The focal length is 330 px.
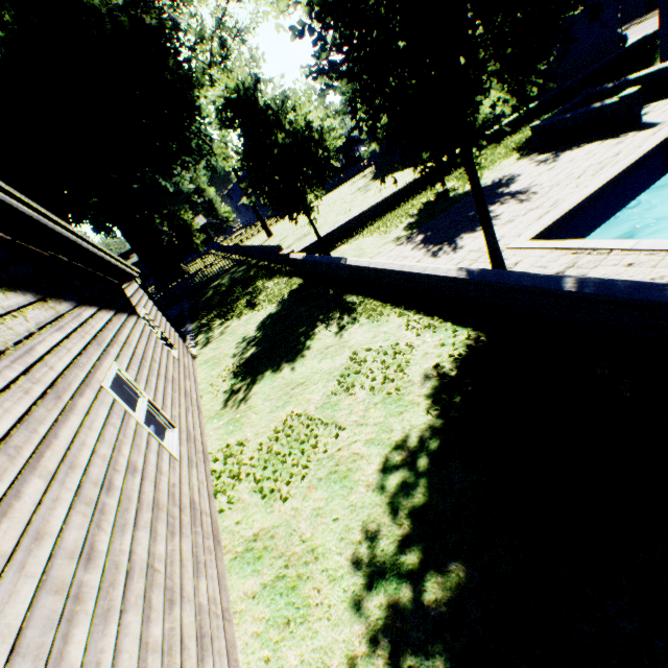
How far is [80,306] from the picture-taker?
554cm

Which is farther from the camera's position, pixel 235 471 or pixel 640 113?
pixel 640 113

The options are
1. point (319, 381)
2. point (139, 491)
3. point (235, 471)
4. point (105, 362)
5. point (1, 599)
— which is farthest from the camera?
point (319, 381)

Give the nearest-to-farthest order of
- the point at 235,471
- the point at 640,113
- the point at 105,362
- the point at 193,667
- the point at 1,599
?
the point at 1,599 < the point at 193,667 < the point at 105,362 < the point at 235,471 < the point at 640,113

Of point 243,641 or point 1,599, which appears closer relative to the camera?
point 1,599

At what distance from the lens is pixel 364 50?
4875mm

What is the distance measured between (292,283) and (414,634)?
1290 cm

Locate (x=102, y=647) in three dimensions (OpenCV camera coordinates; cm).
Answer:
(-151, 204, 218)

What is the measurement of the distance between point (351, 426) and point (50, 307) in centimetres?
463

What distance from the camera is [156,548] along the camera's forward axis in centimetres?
331

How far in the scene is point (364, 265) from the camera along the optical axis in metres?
9.48

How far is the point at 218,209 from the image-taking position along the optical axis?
68.4m

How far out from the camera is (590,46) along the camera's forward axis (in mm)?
23281

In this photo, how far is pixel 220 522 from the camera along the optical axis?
16.5 ft

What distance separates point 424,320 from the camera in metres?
7.07

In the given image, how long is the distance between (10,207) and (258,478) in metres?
4.91

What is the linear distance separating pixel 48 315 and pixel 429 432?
5293 millimetres

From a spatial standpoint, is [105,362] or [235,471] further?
[235,471]

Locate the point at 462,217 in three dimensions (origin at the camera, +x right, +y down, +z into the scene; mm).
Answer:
(4420, -3991, 11453)

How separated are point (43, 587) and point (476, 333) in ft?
19.8

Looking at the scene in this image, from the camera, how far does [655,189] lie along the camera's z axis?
377 inches

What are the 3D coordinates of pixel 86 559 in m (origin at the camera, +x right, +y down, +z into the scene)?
(-1.85, 1.68, 2.49)

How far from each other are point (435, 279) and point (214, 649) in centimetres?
652
